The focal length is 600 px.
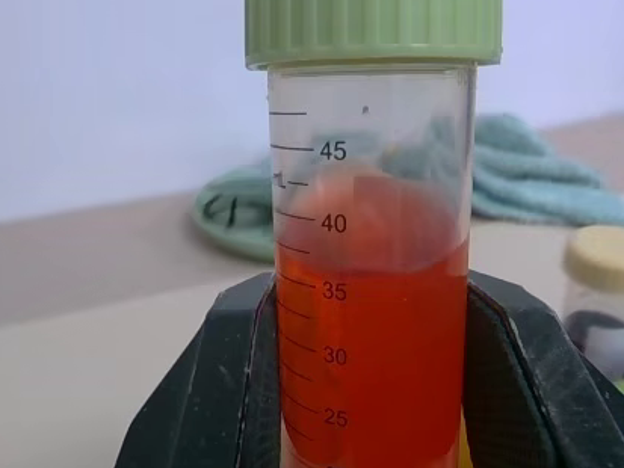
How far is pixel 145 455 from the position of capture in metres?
0.064

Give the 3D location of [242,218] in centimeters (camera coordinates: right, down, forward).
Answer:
(-5.8, -1.3, 50.7)

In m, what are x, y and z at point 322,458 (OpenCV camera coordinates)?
(0.002, 0.034, 0.091)

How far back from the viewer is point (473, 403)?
0.291 feet

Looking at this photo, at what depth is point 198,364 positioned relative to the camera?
0.074 metres

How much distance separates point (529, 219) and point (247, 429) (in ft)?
1.618

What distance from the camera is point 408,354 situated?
0.083 meters

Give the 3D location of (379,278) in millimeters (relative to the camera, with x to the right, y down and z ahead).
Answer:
(9, 6, 80)

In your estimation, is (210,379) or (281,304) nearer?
(210,379)

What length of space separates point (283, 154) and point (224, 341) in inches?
1.06

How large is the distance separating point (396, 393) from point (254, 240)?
38.5cm

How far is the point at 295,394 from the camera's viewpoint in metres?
0.092

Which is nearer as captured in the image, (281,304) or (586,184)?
(281,304)

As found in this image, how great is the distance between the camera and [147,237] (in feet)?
1.668

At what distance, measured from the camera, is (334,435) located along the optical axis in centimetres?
8.8

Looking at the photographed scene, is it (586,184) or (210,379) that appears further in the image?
(586,184)

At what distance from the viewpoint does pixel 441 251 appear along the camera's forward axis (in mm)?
81

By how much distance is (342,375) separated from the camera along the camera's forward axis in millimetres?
85

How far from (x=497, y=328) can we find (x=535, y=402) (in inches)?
0.53

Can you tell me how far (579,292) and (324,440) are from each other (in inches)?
6.56

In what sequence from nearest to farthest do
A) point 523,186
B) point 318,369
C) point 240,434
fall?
point 240,434 < point 318,369 < point 523,186

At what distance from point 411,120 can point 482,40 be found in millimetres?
14

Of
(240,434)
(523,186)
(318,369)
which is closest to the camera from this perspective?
(240,434)
